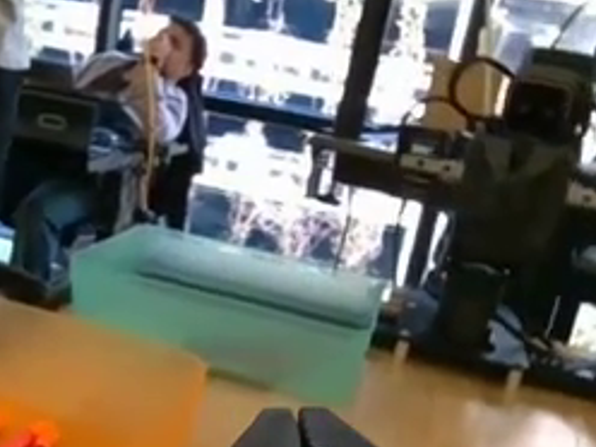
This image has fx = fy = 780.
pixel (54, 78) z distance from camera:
2.49 m
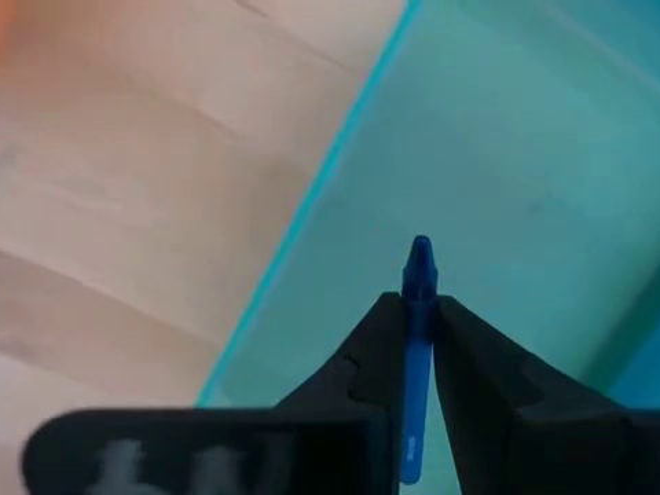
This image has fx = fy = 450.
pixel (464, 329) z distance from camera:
0.09 m
